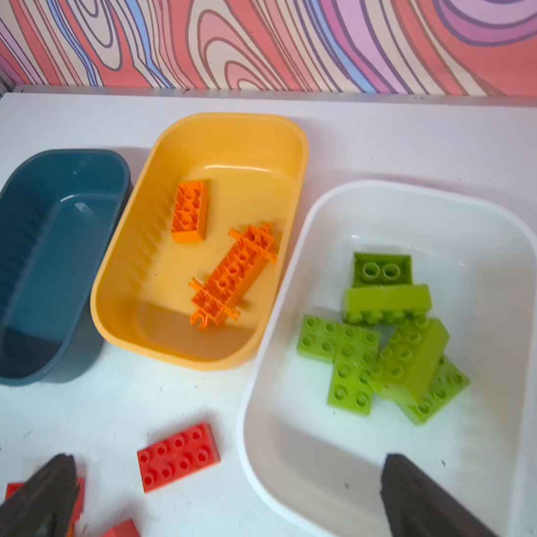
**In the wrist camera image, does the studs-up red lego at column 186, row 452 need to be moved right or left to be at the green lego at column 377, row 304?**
right

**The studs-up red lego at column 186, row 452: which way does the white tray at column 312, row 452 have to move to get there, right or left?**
left

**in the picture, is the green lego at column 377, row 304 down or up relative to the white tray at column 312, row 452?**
up

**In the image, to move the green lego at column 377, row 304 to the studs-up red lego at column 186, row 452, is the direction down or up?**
down

